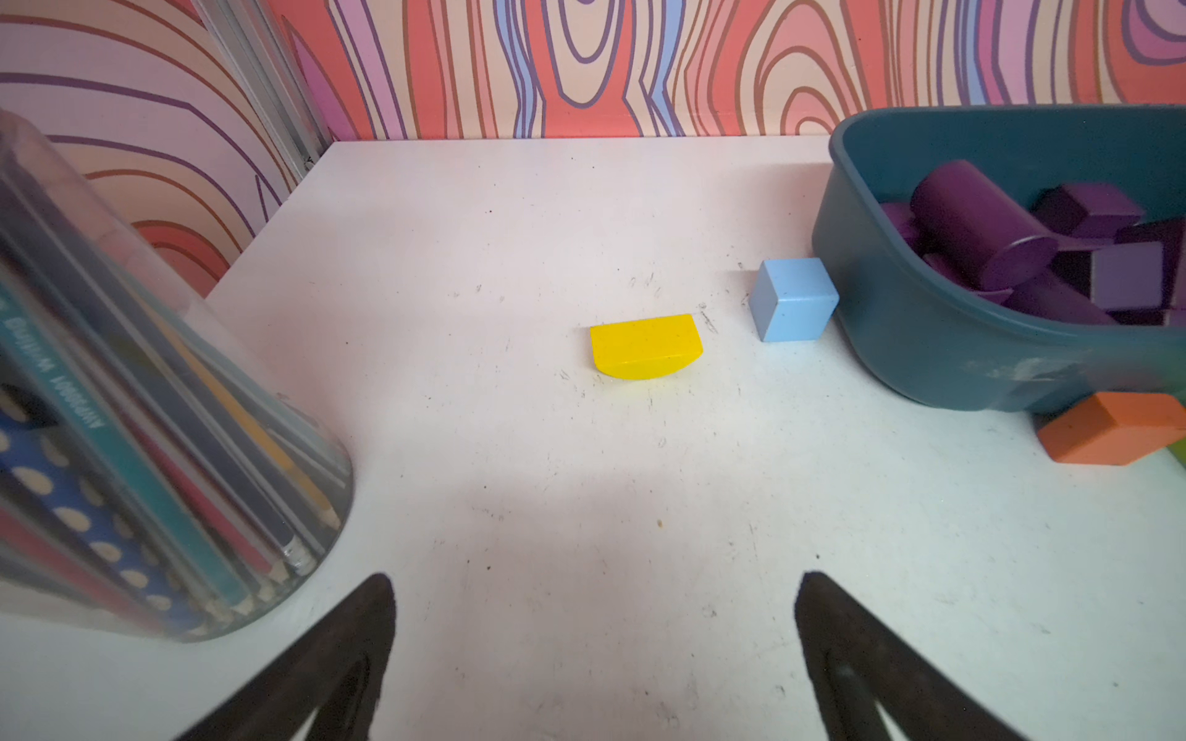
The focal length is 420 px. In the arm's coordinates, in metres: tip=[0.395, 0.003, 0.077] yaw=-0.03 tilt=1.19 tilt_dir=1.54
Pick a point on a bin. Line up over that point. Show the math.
Bin: at (930, 346)
Where the gripper would land: (596, 651)
Offset right in the picture ≈ 0.134 m
Offset up in the picture ≈ 0.089 m
Picture right, in the arm's axes = (cos(yaw), sin(yaw)) = (cos(-0.03), sin(-0.03)) = (1.000, -0.030)
Picture up, in the arm's axes = (-sin(yaw), cos(yaw)) = (0.030, 1.000)
Move = offset right × picture right + offset up × picture up = 0.134 × (1.000, -0.030) + 0.089 × (0.030, 1.000) = (0.137, 0.085) m
Goal = tip + move = (0.395, 0.003) + (0.137, 0.085) = (0.532, 0.088) m
Length of the move = √(0.137² + 0.085²) = 0.161 m
Already lined up (within 0.02 m)? 0.161 ≥ 0.02, so no
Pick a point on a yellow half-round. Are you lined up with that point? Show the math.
Yellow half-round: at (645, 346)
Where the gripper would land: (596, 651)
Offset right in the picture ≈ 0.025 m
Offset up in the picture ≈ 0.115 m
Picture right, in the arm's axes = (cos(yaw), sin(yaw)) = (cos(-0.03), sin(-0.03)) = (1.000, -0.030)
Picture up, in the arm's axes = (-sin(yaw), cos(yaw)) = (0.030, 1.000)
Move = offset right × picture right + offset up × picture up = 0.025 × (1.000, -0.030) + 0.115 × (0.030, 1.000) = (0.028, 0.114) m
Goal = tip + move = (0.395, 0.003) + (0.028, 0.114) = (0.423, 0.117) m
Length of the move = √(0.028² + 0.114²) = 0.117 m
Lined up (within 0.02 m)? 0.117 ≥ 0.02, so no
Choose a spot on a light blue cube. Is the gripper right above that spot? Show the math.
Light blue cube: at (792, 297)
Where the gripper would land: (596, 651)
Offset right in the picture ≈ 0.095 m
Offset up in the picture ≈ 0.128 m
Picture right, in the arm's axes = (cos(yaw), sin(yaw)) = (cos(-0.03), sin(-0.03)) = (1.000, -0.030)
Picture up, in the arm's axes = (-sin(yaw), cos(yaw)) = (0.030, 1.000)
Move = offset right × picture right + offset up × picture up = 0.095 × (1.000, -0.030) + 0.128 × (0.030, 1.000) = (0.099, 0.125) m
Goal = tip + move = (0.395, 0.003) + (0.099, 0.125) = (0.494, 0.128) m
Length of the move = √(0.099² + 0.125²) = 0.159 m
Lined up (within 0.02 m)? 0.159 ≥ 0.02, so no
